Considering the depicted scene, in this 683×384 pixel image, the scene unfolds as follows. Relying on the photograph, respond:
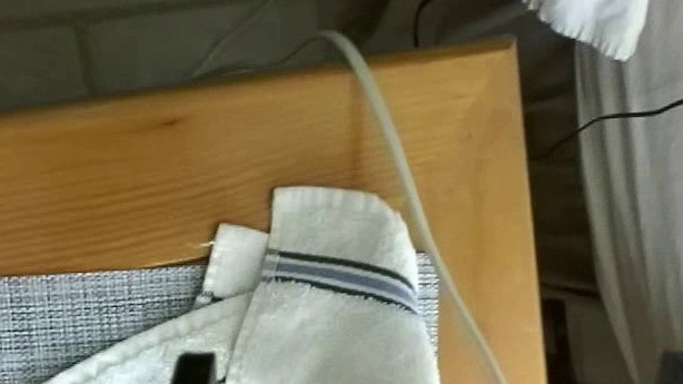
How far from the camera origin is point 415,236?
0.443 meters

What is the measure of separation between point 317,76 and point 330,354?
0.141 m

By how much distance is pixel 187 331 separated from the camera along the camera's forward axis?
41.0cm

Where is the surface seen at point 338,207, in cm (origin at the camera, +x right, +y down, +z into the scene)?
(-0.2, 0.8, 41.0)

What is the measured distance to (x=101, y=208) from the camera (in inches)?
15.45

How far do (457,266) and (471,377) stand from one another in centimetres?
6.5

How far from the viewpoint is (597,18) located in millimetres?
684

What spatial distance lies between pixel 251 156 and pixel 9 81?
706mm

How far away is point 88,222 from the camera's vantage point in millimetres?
391

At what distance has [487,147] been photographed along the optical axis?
1.466 feet

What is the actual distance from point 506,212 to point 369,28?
716 mm

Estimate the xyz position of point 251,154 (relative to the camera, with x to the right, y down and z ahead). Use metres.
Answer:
(-0.045, -0.019, 0.411)

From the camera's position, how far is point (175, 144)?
0.400 m

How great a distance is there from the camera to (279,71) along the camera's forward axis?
420 millimetres

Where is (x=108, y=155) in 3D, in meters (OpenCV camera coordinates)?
(-0.113, -0.018, 0.391)

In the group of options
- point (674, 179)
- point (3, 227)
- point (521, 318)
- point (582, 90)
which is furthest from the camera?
point (582, 90)

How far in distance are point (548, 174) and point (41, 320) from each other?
637mm

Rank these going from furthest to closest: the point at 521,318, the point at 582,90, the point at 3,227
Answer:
the point at 582,90 → the point at 521,318 → the point at 3,227

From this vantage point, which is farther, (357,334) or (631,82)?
(631,82)

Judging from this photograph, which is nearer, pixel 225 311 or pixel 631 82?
pixel 225 311

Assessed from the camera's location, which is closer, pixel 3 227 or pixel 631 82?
pixel 3 227

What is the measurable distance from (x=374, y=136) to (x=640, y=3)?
338 mm

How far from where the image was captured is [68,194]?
15.26 inches
